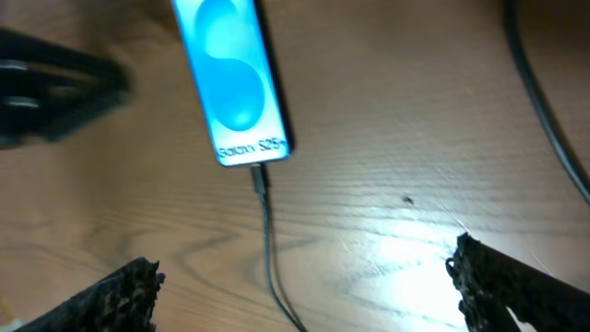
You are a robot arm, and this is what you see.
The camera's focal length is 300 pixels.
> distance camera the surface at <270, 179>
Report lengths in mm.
247 millimetres
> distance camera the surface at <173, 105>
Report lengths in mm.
277 millimetres
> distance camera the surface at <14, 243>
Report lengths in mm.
580 millimetres
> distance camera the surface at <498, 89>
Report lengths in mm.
160 millimetres
